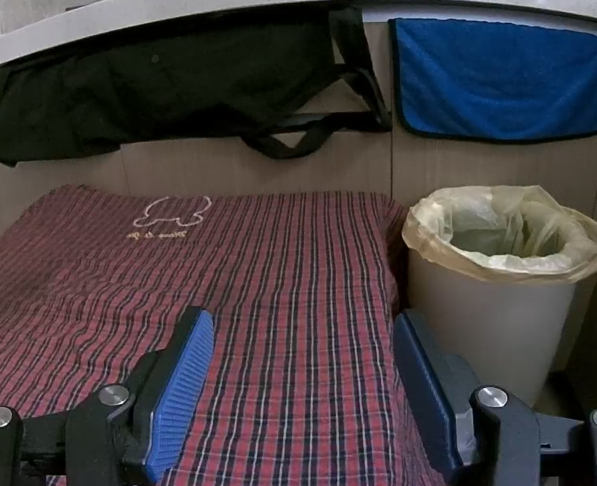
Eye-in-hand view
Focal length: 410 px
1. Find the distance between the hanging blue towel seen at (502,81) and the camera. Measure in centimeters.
48.8
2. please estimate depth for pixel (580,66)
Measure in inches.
17.9
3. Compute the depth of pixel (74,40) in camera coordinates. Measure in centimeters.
52.4
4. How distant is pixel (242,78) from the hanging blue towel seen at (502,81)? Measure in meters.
0.366
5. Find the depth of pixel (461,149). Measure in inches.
21.8
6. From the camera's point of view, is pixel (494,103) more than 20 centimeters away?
Yes.
